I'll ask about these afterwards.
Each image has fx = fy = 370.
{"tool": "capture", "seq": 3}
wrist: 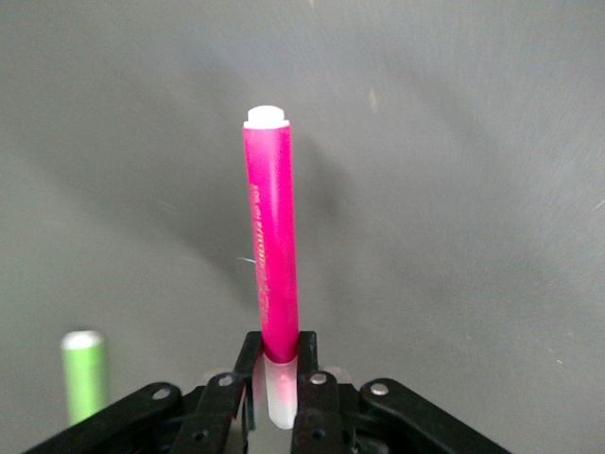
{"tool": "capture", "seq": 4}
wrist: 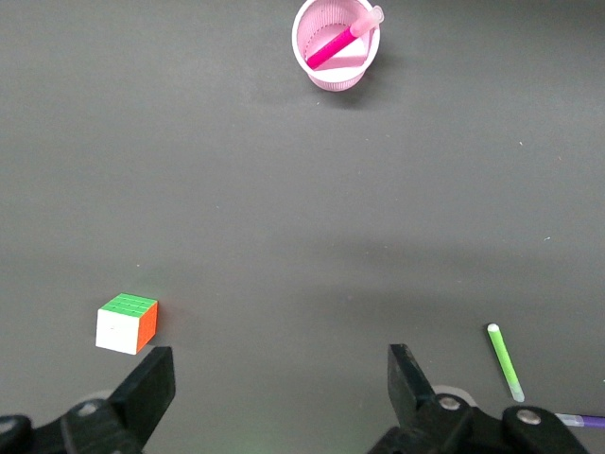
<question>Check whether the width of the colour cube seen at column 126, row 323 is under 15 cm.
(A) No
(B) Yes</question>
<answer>(B) Yes</answer>
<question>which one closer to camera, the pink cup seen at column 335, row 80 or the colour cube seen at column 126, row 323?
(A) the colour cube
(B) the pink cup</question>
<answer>(B) the pink cup</answer>
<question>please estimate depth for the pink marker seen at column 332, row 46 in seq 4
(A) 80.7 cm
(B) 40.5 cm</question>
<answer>(B) 40.5 cm</answer>
